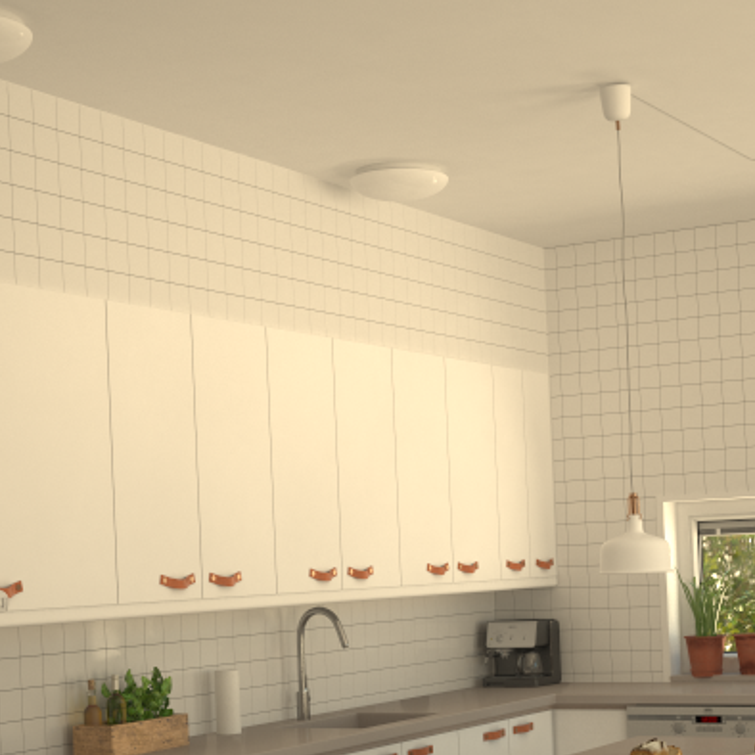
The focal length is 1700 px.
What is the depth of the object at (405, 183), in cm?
607.2
